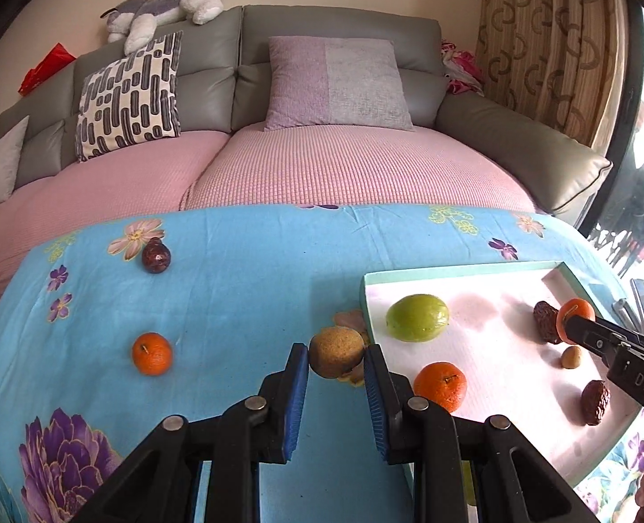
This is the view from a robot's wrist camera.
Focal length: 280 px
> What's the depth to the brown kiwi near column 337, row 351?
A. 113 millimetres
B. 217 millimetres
A.
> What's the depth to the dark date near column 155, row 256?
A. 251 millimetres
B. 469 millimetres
A.
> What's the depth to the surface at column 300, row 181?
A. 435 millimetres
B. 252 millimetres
A.
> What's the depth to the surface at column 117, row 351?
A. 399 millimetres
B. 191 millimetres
B.
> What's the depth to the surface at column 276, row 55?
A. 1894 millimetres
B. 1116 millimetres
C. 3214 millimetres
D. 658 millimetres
D.
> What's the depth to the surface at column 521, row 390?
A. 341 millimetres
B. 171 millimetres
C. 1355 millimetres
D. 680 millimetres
B.
